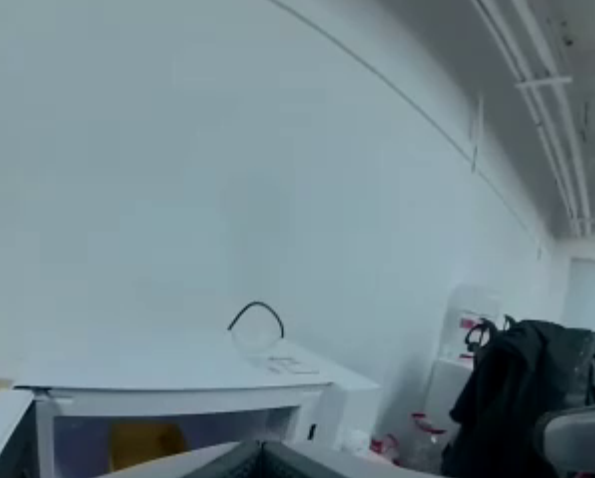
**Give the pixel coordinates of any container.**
x=144, y=441

